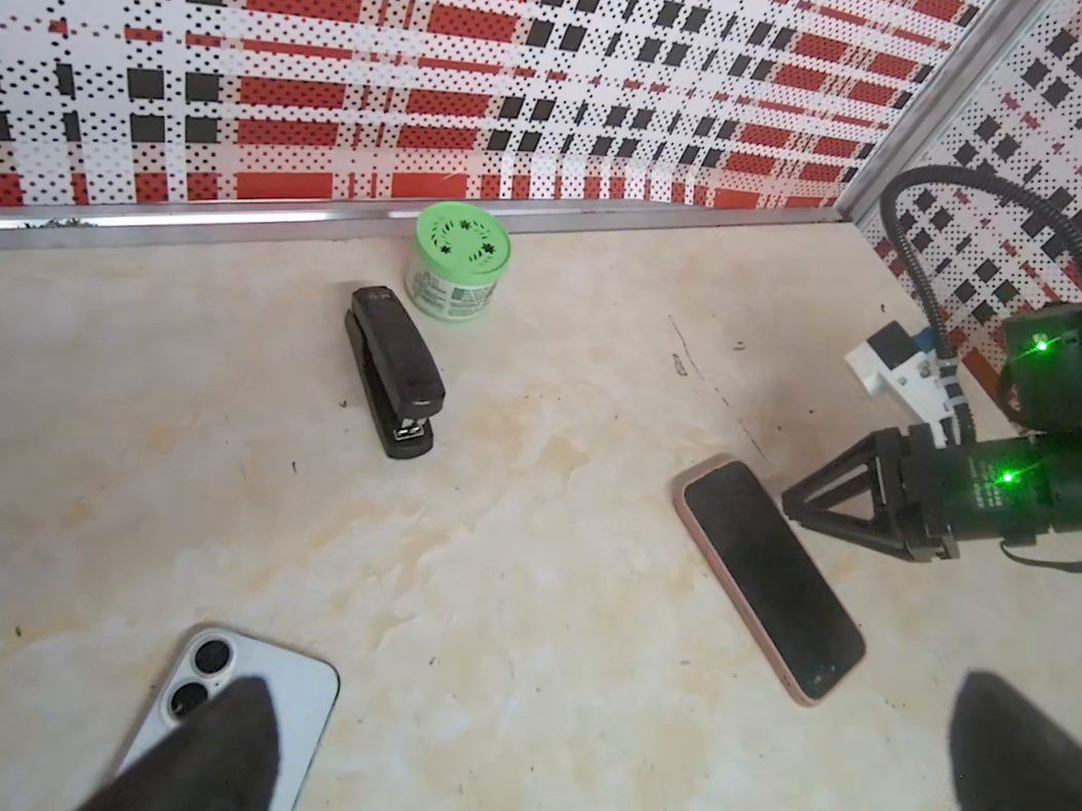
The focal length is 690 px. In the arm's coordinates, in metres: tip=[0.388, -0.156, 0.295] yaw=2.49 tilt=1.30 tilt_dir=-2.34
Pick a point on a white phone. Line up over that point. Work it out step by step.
White phone: at (301, 698)
Spot straight below the gripper: below the image
Error right in the image ~ -0.044 m
Error up in the image ~ 0.089 m
Image right, in the arm's axes = (cos(yaw), sin(yaw)) = (cos(2.49), sin(2.49)) = (-0.795, 0.606)
Image up, in the arm's axes = (-sin(yaw), cos(yaw)) = (-0.606, -0.795)
Move = error right * image right + error up * image up = -0.044 * (-0.795, 0.606) + 0.089 * (-0.606, -0.795) = (-0.019, -0.097) m
Goal = tip + move = (0.388, -0.156) + (-0.019, -0.097) = (0.369, -0.253) m
Length of the move = sqrt((-0.019)**2 + (-0.097)**2) = 0.099 m
Lined up already (within 0.02 m)? 0.099 >= 0.02, so no
